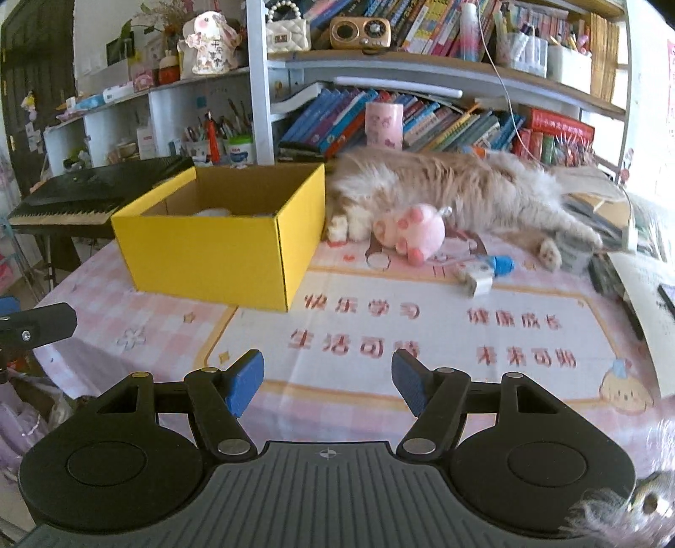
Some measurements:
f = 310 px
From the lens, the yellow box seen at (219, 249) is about 0.314 m away.
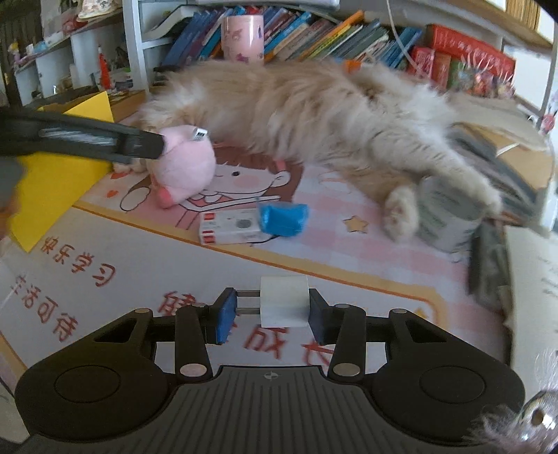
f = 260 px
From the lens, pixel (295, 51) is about 0.448 m away.
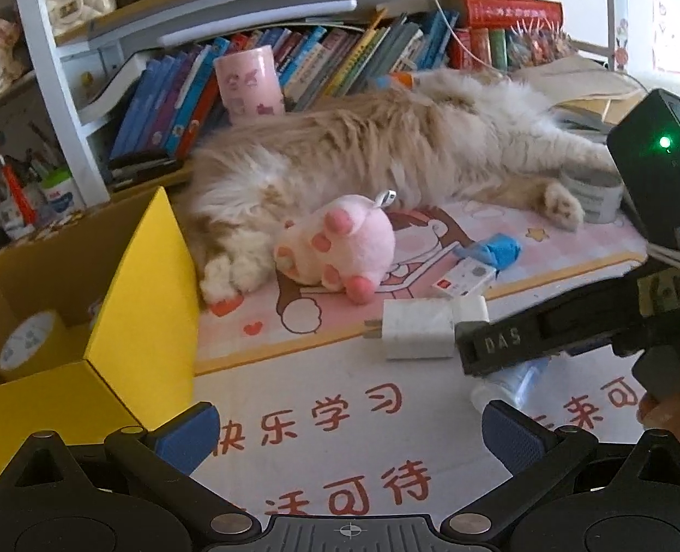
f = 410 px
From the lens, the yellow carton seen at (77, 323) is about 0.367 m away.
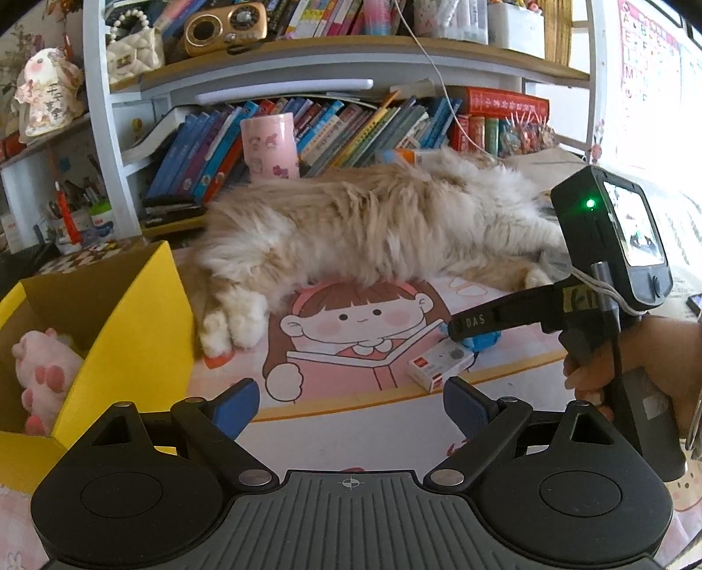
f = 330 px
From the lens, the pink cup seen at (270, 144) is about 0.446 m away.
